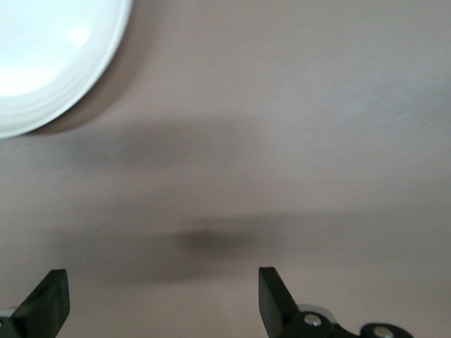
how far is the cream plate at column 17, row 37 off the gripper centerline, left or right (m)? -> 0.103 m to the left to line up with the cream plate at column 17, row 37.
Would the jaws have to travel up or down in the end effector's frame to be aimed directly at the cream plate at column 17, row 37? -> In the gripper's frame, pointing straight at the cream plate at column 17, row 37 requires the gripper to move up.
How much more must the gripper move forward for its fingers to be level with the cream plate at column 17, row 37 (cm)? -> Roughly 7.1 cm.
